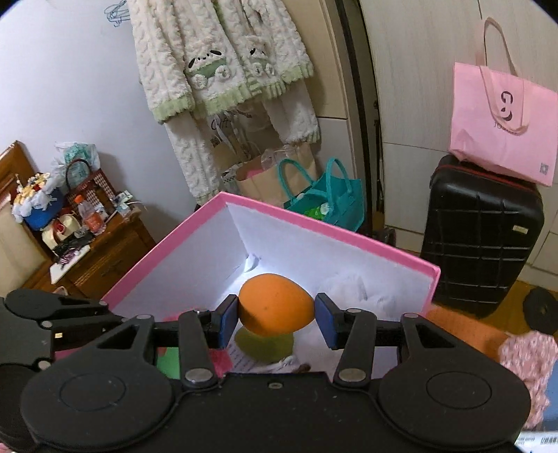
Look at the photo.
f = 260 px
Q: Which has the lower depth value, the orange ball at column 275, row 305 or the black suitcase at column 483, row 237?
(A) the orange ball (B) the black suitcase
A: A
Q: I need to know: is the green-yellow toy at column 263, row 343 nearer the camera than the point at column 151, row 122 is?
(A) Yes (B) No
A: A
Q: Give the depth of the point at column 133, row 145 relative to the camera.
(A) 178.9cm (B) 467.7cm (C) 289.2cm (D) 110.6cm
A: D
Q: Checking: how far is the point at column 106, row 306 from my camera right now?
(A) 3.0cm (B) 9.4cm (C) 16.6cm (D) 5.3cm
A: C
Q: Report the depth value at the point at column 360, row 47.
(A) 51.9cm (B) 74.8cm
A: B
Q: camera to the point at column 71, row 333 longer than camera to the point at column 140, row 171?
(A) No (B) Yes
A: A
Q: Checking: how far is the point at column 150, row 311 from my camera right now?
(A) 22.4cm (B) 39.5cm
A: A
